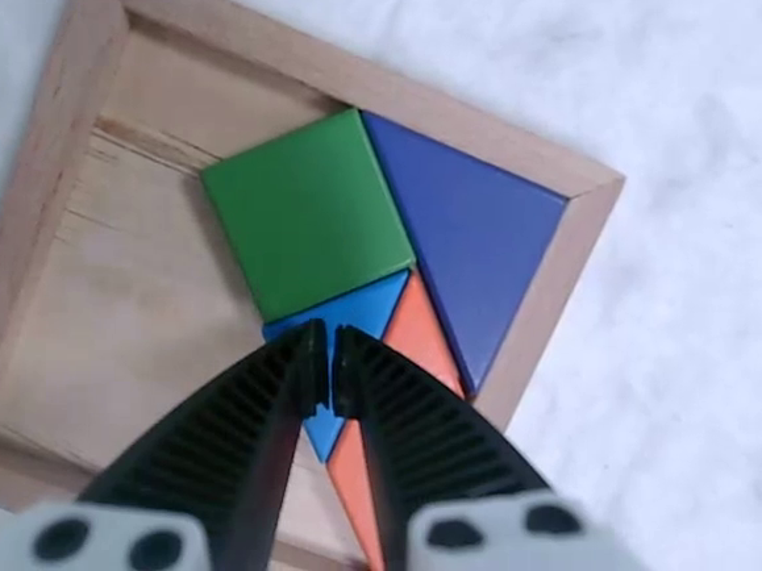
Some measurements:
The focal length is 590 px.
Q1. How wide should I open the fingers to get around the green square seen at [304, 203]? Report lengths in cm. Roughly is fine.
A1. 3 cm.

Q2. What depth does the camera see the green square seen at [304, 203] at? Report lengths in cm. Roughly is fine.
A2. 12 cm.

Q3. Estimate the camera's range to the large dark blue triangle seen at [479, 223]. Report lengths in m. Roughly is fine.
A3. 0.12 m.

